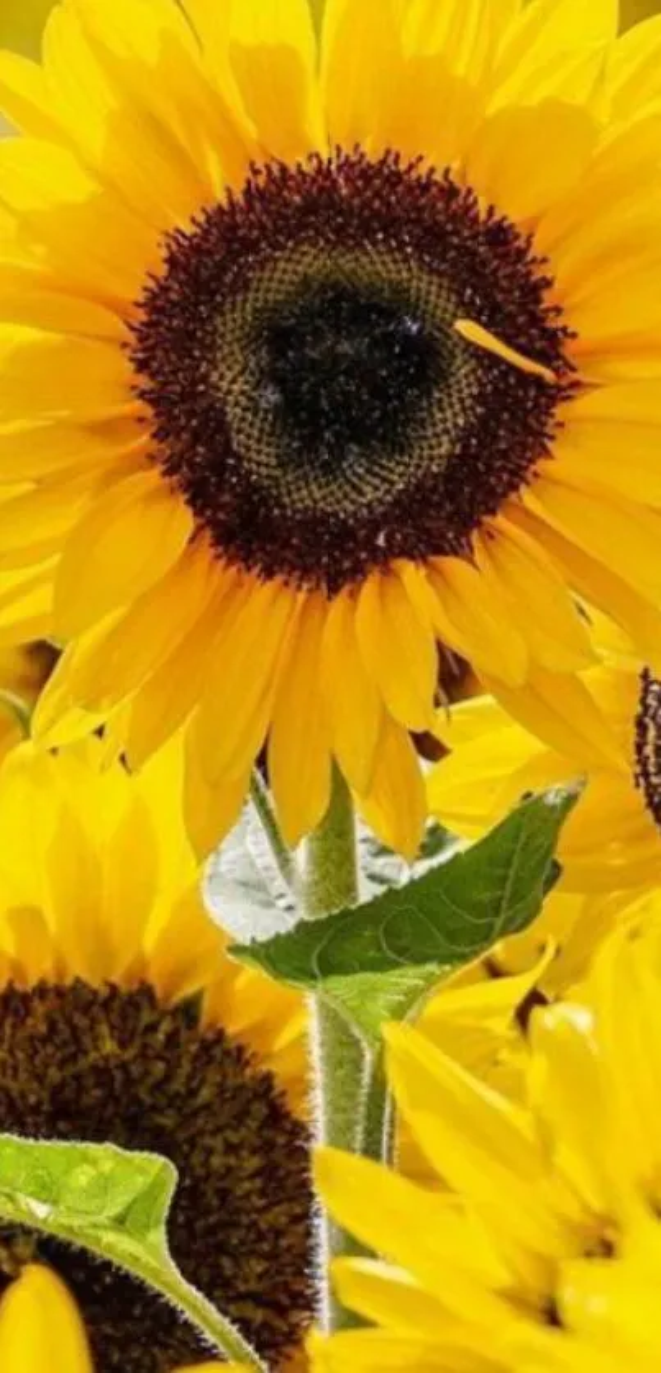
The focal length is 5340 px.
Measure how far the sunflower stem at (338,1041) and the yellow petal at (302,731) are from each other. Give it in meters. 0.069 m
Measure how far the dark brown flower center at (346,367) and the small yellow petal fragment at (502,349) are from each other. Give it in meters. 0.070 m
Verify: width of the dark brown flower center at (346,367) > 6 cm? yes
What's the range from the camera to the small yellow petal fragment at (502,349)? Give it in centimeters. 116.9 cm
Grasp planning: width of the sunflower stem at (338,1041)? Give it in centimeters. 1.1 cm
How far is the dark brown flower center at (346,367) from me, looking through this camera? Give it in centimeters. 123.0 cm
